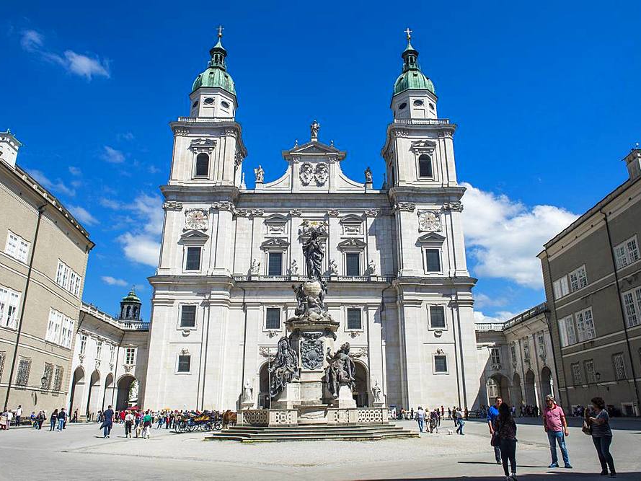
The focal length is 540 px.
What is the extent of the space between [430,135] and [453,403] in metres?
23.5

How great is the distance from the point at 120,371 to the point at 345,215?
971 inches

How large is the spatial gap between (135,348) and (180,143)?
19.3 m

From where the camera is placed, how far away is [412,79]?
51.8m

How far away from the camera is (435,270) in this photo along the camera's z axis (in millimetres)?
44696

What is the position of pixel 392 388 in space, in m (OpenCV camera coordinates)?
(5.65, 11.57, 41.93)

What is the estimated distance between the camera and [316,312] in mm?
22789

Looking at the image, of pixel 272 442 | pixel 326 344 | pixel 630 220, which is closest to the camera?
pixel 272 442

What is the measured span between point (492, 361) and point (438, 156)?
63.7 feet

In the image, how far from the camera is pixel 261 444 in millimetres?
17494

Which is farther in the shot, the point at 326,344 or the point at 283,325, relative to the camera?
the point at 283,325

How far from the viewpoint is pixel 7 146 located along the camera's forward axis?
34.4 metres

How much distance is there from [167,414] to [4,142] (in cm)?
2062

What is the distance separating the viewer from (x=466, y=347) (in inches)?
1666

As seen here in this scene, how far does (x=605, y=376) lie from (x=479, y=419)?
9758 mm

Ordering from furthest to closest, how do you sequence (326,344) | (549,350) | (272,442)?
(549,350), (326,344), (272,442)

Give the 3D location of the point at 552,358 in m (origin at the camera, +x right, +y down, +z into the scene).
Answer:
(17.89, 9.11, 41.03)

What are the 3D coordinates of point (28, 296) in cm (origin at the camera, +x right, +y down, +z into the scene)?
(-1705, 328, 3170)

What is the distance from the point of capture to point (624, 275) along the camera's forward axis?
3190 centimetres

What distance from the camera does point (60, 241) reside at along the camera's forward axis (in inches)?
1445

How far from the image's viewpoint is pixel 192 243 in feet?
146

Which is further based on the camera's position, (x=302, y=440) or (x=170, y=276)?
(x=170, y=276)
